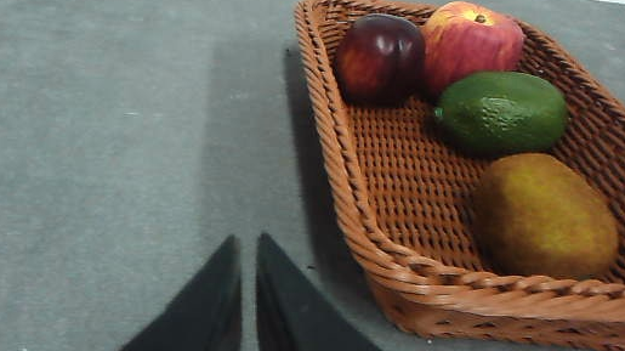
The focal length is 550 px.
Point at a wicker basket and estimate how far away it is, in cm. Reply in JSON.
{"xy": [337, 179], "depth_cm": 24.2}
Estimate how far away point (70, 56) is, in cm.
42.2
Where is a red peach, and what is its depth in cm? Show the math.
Location: (471, 44)
Endpoints: (425, 54), (518, 25)
Size in the image = √((518 - 425)² + (54 - 25)²) = 97 px
Real size ≈ 6.5 cm
Distance = focal length × real size / size in the image = 550 × 6.5 / 97 = 36.9 cm
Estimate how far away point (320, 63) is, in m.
0.338
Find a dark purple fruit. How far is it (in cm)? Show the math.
Location: (380, 58)
Endpoints: (379, 13), (379, 105)
Size in the image = 105 - 13 = 92 px
Real size ≈ 6.3 cm
Distance = focal length × real size / size in the image = 550 × 6.3 / 92 = 37.7 cm
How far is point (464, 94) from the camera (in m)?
0.346
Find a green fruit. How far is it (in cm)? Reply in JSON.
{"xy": [501, 112], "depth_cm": 33.4}
